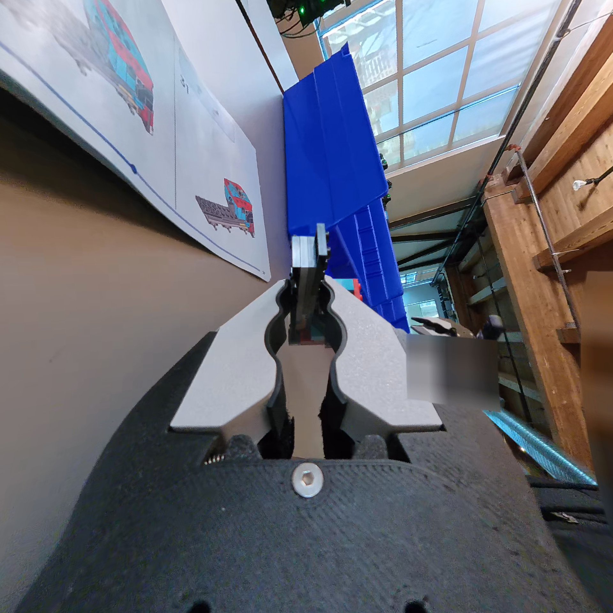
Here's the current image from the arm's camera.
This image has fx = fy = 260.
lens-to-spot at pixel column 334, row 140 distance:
28 cm
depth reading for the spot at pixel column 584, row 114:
275 cm
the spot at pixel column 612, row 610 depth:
21 cm
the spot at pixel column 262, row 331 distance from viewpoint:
9 cm
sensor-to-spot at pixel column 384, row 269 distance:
42 cm
